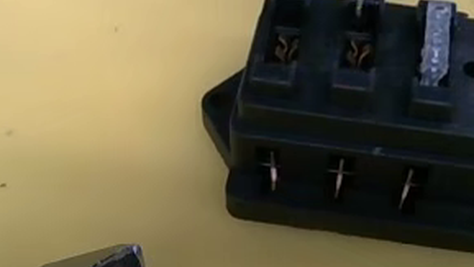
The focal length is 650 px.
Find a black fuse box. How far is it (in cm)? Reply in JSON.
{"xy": [335, 133], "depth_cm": 12.4}
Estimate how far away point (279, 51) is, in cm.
13.5
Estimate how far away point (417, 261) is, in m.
0.137
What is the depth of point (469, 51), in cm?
13.3
